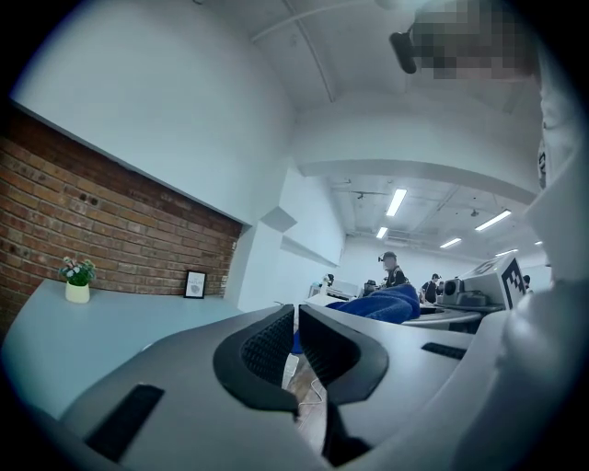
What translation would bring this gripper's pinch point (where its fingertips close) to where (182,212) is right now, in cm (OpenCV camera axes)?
(-74.3, -21.7, 65.5)

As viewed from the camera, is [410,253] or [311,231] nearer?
[311,231]

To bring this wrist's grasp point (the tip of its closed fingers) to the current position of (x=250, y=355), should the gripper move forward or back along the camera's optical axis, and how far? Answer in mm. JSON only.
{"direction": "back", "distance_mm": 50}

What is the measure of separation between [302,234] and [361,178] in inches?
68.51

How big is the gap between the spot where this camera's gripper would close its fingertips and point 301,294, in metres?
2.94

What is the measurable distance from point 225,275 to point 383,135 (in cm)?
191.3

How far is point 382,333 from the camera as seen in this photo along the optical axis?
0.193ft

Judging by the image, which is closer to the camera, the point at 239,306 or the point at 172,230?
the point at 172,230

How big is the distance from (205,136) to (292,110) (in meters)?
1.33

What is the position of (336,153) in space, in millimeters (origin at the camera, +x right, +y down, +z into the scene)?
(389, -781, 1133)

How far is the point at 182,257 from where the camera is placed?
795 mm

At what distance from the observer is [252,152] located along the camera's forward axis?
1.04 metres

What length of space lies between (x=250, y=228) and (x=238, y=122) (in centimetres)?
88.0

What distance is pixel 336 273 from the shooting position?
16.341ft

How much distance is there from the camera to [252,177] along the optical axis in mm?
1094

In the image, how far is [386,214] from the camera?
10.335ft

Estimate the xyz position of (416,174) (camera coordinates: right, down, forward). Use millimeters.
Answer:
(1074, -558, 921)

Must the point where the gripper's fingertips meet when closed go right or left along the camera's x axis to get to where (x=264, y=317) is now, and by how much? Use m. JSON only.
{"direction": "left", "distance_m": 0.028}

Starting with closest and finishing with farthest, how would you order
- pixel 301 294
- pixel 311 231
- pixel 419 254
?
1. pixel 311 231
2. pixel 301 294
3. pixel 419 254

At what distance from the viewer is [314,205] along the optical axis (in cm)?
229.0

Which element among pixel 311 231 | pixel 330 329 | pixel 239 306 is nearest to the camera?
pixel 330 329

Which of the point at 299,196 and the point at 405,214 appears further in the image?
the point at 405,214

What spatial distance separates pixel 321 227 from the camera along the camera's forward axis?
8.990 ft

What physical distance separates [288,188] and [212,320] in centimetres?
115.7

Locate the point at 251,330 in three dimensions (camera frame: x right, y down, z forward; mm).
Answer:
(-25, 54, 70)

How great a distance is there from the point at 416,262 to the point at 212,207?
6077mm

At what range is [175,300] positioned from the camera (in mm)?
687
